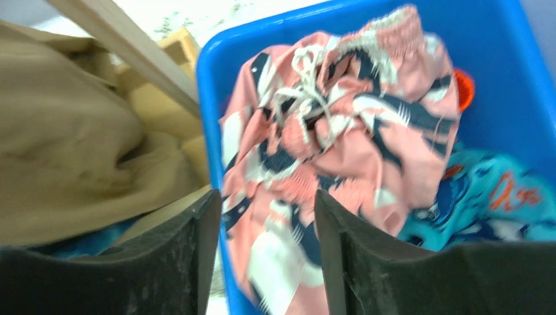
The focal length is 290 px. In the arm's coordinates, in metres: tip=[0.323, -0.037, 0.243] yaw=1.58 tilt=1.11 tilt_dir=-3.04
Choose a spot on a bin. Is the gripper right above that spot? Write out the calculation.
Bin: at (511, 98)
Where the gripper would land: (297, 208)
Offset right in the image: about 0.198 m
Offset up in the image: about 0.097 m
Image right, in the arm's axes = (cos(yaw), sin(yaw)) = (cos(1.58), sin(1.58)) = (-0.009, 1.000)
Image up, in the arm's axes = (-sin(yaw), cos(yaw)) = (-1.000, -0.009)
Move = offset right * image right + offset up * image up = 0.198 * (-0.009, 1.000) + 0.097 * (-1.000, -0.009) = (-0.099, 0.197) m
Target = tip + move = (0.323, -0.037) + (-0.099, 0.197) = (0.224, 0.160) m
Length of the move = sqrt((-0.099)^2 + 0.197^2) = 0.220 m
Lined up (within 0.02 m)? 0.220 >= 0.02, so no
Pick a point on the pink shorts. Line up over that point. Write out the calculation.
Pink shorts: at (341, 131)
Where the gripper would land: (297, 208)
Offset right in the image: about 0.042 m
Offset up in the image: about 0.066 m
Image right, in the arm's axes = (cos(yaw), sin(yaw)) = (cos(1.58), sin(1.58)) = (-0.009, 1.000)
Image up, in the arm's axes = (-sin(yaw), cos(yaw)) = (-1.000, -0.009)
Move = offset right * image right + offset up * image up = 0.042 * (-0.009, 1.000) + 0.066 * (-1.000, -0.009) = (-0.066, 0.041) m
Target = tip + move = (0.323, -0.037) + (-0.066, 0.041) = (0.257, 0.004) m
Length of the move = sqrt((-0.066)^2 + 0.041^2) = 0.078 m
Already lined up (within 0.02 m)? 0.078 >= 0.02, so no
